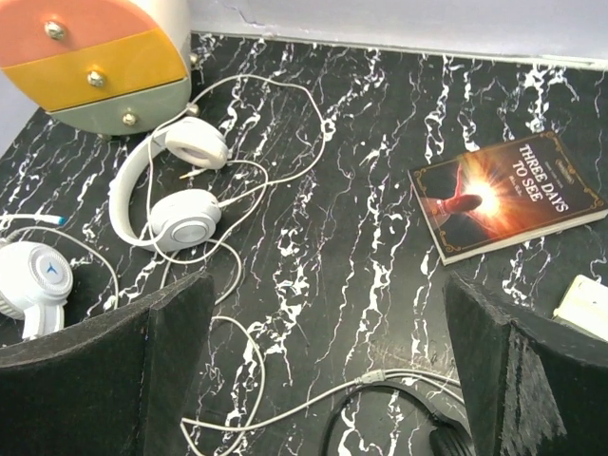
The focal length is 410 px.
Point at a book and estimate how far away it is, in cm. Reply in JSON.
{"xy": [503, 195], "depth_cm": 53.2}
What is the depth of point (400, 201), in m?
0.56
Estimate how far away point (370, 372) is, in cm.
46.7
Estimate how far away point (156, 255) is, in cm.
58.4
